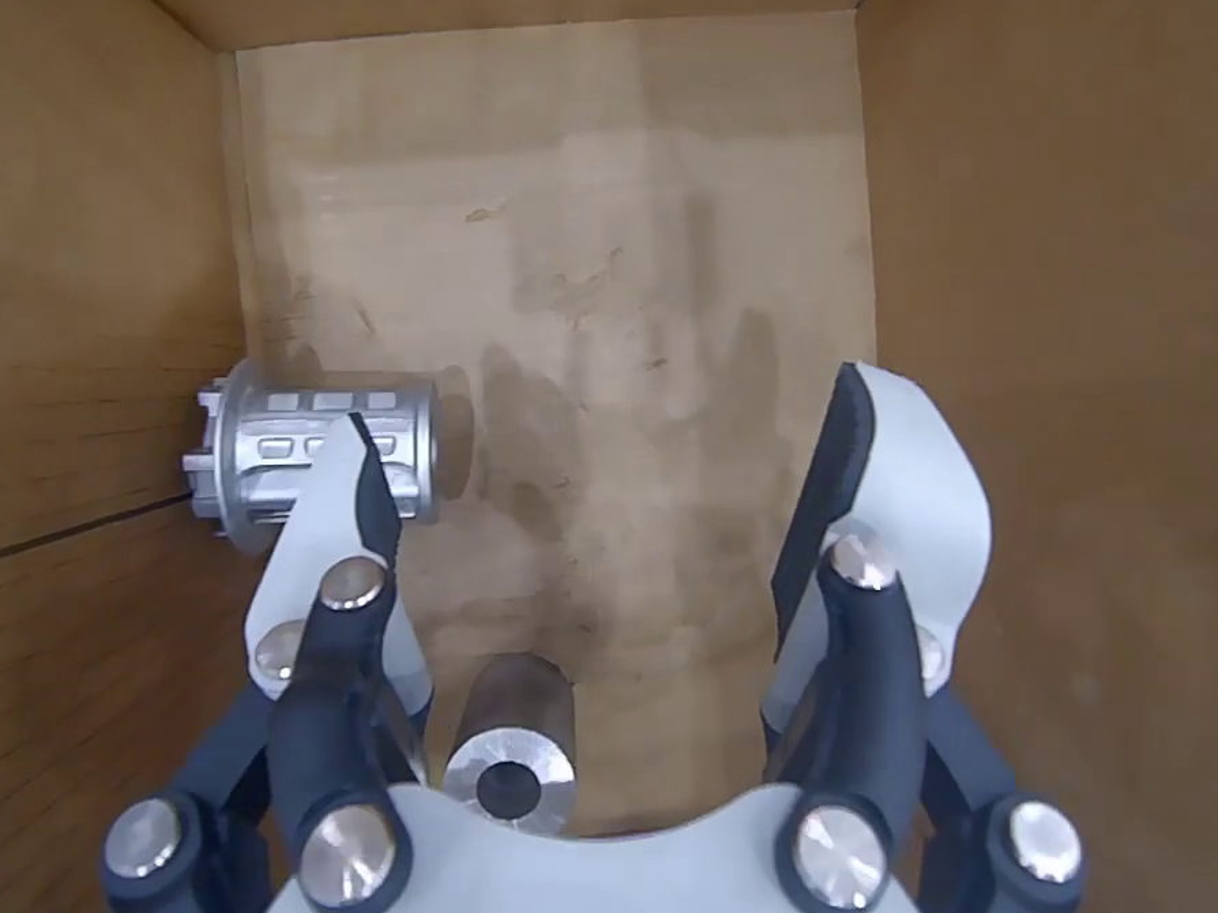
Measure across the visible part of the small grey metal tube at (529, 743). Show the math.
Real span ~ 3.5 cm
Opposite edges: (461, 722), (574, 757)
Apparent span = sqrt((574 - 461)**2 + (757 - 722)**2) = 118 px
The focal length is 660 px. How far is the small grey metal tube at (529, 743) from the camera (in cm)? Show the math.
Depth = focal length * real span / apparent span = 660 * 3.5 / 118 = 19.6 cm
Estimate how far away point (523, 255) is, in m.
0.22
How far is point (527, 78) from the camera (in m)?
0.22
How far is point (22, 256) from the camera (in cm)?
13.3
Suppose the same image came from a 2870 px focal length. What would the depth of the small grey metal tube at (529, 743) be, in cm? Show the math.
Depth = focal length * real span / apparent span = 2870 * 3.5 / 118 = 85.1 cm
